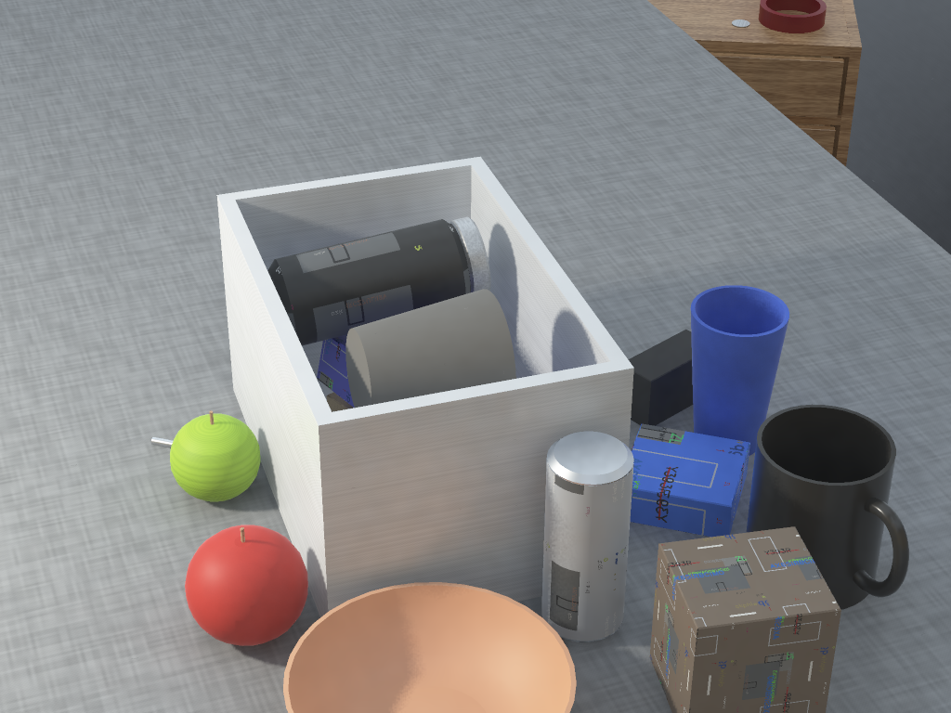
Next, the distance between the jar located at (x=379, y=277) and the point at (x=903, y=373). Report lengths in m. Answer: 0.44 meters
Next, the distance between the point at (x=637, y=9) and the can located at (x=586, y=535). Report lengths in m. Answer: 1.06 meters
Next, the distance between the block located at (x=662, y=380) and the cup located at (x=430, y=350). Report lengths in m. Answer: 0.27 meters
Next, the distance between the point at (x=354, y=654) and the point at (x=517, y=399). Report lengths in m. Answer: 0.19 meters
